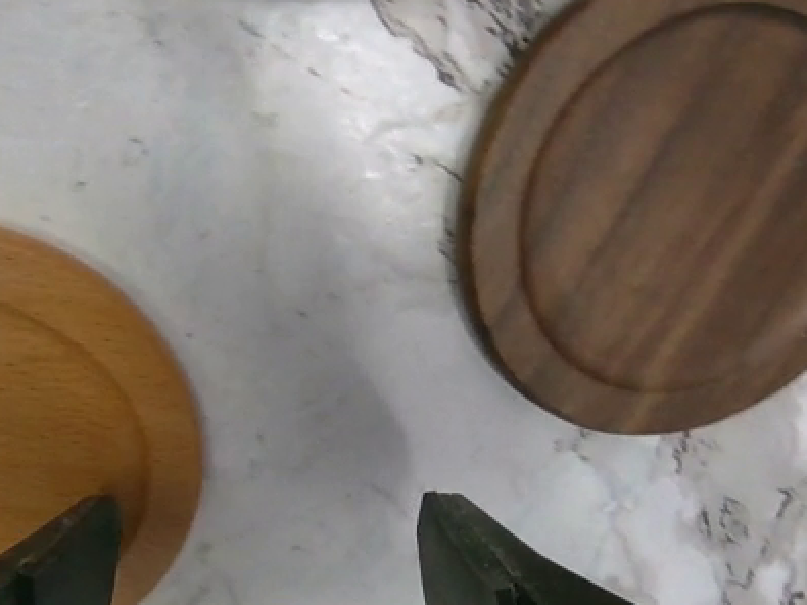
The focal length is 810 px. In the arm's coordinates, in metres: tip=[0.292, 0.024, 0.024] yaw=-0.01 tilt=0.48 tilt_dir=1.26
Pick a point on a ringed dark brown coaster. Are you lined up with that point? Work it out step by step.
Ringed dark brown coaster: pixel (701, 156)
Where the gripper would land: (258, 469)
Gap right in the image ~ 0.078 m
Gap up in the image ~ 0.061 m
Image right, in the arm's axes = (cos(yaw), sin(yaw)) = (cos(-0.01), sin(-0.01)) = (1.000, -0.010)
Image up, in the arm's axes = (-sin(yaw), cos(yaw)) = (0.010, 1.000)
Move = gap right * image right + gap up * image up = 0.078 * (1.000, -0.010) + 0.061 * (0.010, 1.000) = (0.079, 0.060) m
Target = tip + move = (0.292, 0.024) + (0.079, 0.060) = (0.371, 0.084) m
Distance to move = sqrt(0.079**2 + 0.060**2) = 0.099 m
Lined up (within 0.02 m)? 0.099 >= 0.02, so no
